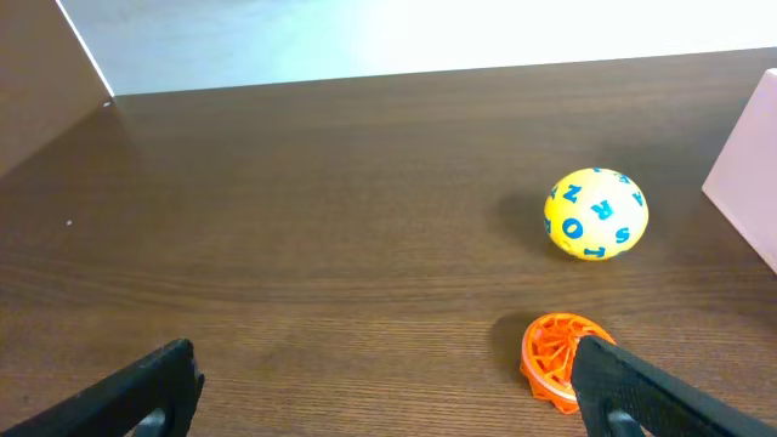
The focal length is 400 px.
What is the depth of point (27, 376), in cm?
26.9
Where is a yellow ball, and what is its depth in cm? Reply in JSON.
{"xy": [595, 205], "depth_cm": 25.3}
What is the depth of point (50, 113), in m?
0.556
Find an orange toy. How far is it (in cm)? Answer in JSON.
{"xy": [556, 329], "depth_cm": 22.7}
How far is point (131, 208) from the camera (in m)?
0.408
